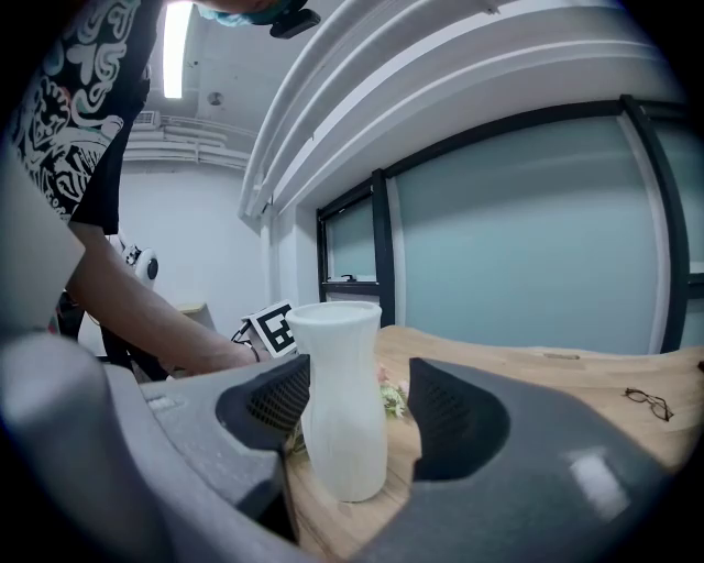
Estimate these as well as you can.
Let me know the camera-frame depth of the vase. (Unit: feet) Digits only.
0.4
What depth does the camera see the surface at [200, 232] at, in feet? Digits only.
6.1
